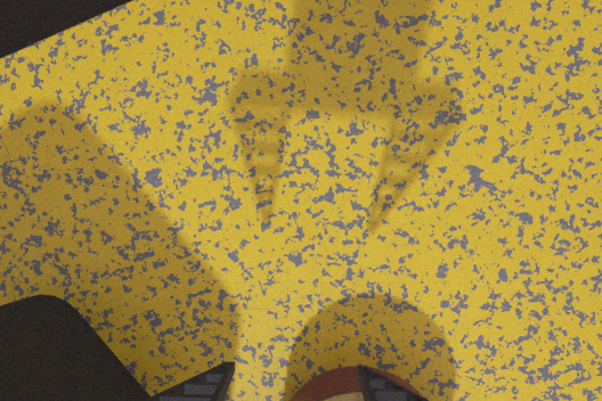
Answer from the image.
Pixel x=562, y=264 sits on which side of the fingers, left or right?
Right

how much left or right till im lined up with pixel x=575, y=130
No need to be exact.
13 cm right

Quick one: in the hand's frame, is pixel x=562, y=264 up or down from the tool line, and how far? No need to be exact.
4 cm up

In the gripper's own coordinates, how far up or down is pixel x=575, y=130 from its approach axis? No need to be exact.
10 cm up

